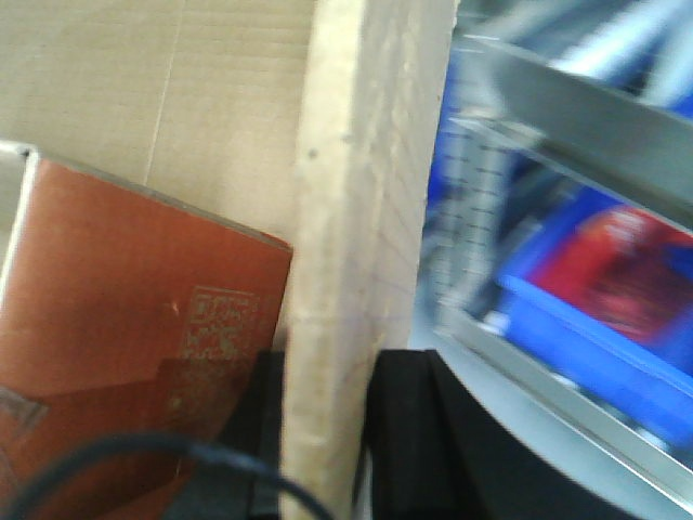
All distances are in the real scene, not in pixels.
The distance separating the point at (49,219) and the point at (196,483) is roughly 2.8 in.
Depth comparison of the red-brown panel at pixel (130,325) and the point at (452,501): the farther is the red-brown panel at pixel (130,325).
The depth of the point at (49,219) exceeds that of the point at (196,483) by 1.7 in.
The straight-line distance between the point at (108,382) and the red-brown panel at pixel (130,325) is 0.9 in.
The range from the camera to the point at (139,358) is 5.7 in.
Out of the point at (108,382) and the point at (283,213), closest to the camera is the point at (108,382).
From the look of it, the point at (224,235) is 6.9 in from the camera.
